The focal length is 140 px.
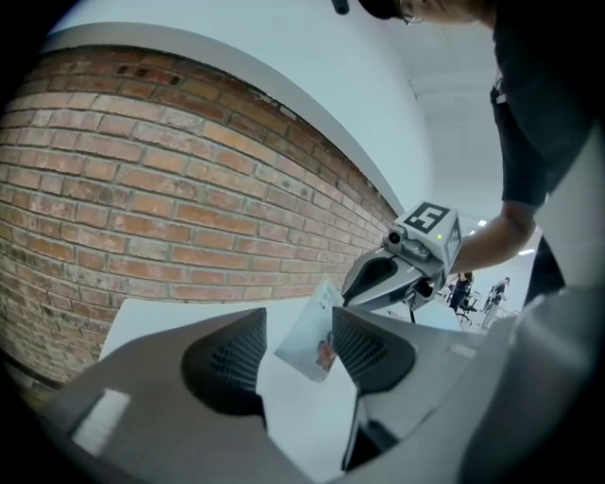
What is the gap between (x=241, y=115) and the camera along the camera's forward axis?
0.317m

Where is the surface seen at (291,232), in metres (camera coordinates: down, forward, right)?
(-0.036, 0.530, -0.036)

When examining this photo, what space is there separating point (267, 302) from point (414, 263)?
1.679 ft

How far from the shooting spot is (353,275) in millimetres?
190

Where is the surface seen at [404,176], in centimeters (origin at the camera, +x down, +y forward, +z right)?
(-44.2, 78.8, 69.4)

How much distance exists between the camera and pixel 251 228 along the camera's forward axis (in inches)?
17.10

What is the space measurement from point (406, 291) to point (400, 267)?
3.1 centimetres

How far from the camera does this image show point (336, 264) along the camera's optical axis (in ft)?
2.485

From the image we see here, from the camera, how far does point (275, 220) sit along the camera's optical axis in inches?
18.83

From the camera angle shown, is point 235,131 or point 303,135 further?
point 303,135

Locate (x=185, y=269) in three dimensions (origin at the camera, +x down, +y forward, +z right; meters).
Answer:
(0.081, 0.337, -0.330)

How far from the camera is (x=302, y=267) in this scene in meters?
0.611

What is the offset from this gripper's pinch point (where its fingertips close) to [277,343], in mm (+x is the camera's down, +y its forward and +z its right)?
(229, 231, -74)

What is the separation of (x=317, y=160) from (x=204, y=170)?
402 millimetres

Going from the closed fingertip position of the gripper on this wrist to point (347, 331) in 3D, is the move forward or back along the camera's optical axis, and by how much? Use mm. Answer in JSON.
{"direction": "back", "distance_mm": 36}

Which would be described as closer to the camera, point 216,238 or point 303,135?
point 216,238

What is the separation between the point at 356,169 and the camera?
0.676 metres

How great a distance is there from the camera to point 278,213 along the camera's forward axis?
18.82 inches

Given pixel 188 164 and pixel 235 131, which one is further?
pixel 235 131

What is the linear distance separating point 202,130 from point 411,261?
52.8cm

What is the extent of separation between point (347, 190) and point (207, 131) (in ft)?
2.026

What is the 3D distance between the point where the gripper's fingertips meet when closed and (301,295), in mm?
577

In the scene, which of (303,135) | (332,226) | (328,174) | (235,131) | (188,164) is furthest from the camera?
(332,226)

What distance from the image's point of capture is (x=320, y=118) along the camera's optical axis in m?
0.368

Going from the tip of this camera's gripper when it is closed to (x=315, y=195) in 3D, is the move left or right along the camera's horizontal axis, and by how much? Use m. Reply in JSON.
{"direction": "right", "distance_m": 0.048}

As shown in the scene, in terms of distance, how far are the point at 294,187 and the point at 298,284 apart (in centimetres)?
40.6

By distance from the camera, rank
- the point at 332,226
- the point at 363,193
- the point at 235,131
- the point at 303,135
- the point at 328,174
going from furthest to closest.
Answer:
1. the point at 363,193
2. the point at 332,226
3. the point at 328,174
4. the point at 303,135
5. the point at 235,131
